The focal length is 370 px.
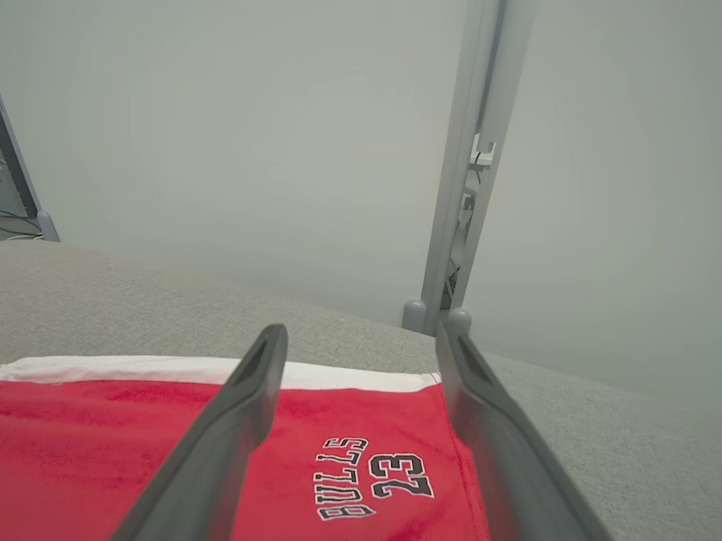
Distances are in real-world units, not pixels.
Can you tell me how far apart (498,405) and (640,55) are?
1.621ft

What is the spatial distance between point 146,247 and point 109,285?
50.7cm

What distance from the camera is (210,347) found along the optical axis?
0.957 feet

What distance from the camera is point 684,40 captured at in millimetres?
383

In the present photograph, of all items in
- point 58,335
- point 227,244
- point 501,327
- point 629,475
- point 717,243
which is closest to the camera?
point 629,475

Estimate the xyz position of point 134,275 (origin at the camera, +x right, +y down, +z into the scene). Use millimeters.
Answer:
(-248, 5, 400)

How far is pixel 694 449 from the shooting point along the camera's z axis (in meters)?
0.240

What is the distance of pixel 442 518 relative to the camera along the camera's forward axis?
17.3 cm

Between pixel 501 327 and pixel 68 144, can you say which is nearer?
pixel 501 327

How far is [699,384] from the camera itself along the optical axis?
510 mm

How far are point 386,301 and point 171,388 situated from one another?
45.4 centimetres

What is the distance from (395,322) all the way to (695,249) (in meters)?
0.427

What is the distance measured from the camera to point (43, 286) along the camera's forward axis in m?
0.362

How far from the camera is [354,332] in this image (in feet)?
1.103

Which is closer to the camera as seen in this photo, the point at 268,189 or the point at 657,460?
the point at 657,460

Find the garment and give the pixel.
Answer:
(62,451)

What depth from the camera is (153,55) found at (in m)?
0.616

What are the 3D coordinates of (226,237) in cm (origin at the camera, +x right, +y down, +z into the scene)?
(-26.2, -6.3, 72.6)
